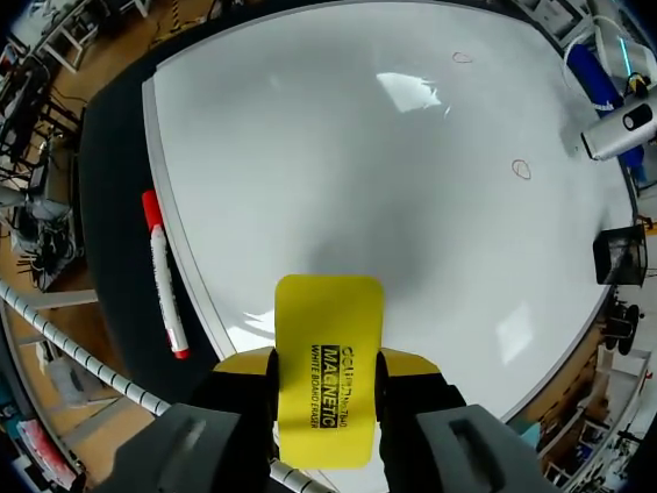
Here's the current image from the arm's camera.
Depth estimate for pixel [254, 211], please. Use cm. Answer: 18.4 cm, roughly.
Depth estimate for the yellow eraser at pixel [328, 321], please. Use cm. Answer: 9.7 cm, roughly.
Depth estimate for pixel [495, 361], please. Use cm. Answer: 18.5 cm, roughly.
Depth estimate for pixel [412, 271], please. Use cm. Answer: 18.7 cm, roughly.
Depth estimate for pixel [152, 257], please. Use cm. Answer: 17.3 cm, roughly.
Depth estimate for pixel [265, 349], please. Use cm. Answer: 9.5 cm, roughly.
